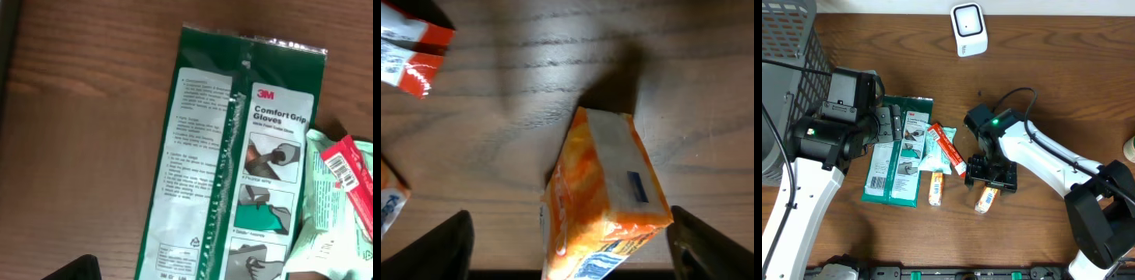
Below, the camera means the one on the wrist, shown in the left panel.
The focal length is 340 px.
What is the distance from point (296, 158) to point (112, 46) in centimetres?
20.1

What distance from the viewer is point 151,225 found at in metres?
0.296

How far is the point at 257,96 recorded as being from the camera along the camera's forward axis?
0.306 meters

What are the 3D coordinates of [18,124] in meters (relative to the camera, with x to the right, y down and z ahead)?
(-0.149, -0.013, 0.326)

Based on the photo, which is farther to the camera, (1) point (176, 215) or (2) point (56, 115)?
(2) point (56, 115)

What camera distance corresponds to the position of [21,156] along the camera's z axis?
12.69 inches

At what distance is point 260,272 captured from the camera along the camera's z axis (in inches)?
11.18

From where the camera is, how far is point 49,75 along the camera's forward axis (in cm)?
33.1

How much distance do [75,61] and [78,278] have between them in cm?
27.3

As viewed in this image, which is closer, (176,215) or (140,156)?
(176,215)

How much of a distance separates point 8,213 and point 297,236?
0.257 m

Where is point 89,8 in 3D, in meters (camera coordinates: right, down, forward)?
(-0.089, -0.123, 0.337)

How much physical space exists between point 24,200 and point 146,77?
0.155 metres

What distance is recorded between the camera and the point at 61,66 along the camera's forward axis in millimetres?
331

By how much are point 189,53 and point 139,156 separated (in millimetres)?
106

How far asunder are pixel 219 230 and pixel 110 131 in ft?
0.439

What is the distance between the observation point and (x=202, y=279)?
284 millimetres

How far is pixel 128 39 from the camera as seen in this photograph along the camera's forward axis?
33.1 centimetres

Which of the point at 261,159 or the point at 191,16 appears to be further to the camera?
the point at 191,16

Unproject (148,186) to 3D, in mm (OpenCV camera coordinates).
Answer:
(-33, 43, 313)

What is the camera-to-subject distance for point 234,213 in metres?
0.292
